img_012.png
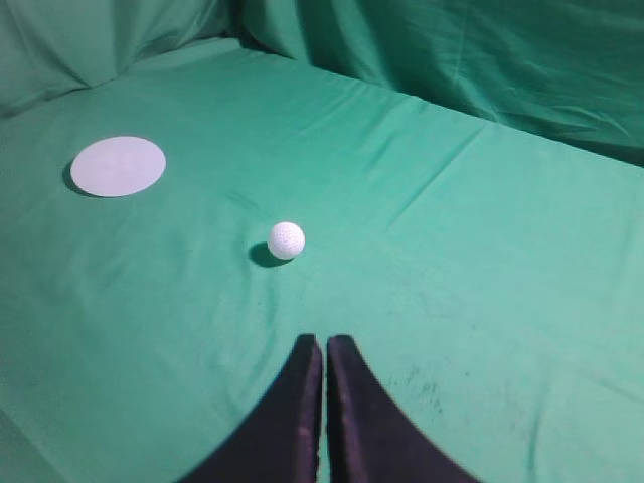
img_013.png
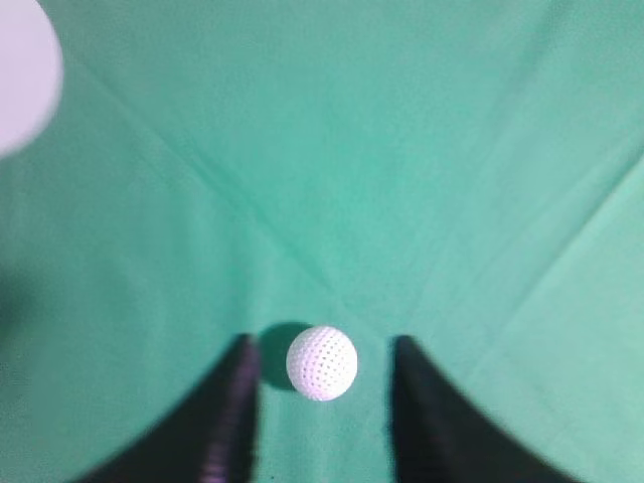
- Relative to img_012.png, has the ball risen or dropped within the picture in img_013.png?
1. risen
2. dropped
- 2
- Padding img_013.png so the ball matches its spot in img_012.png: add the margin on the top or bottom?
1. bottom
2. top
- 1
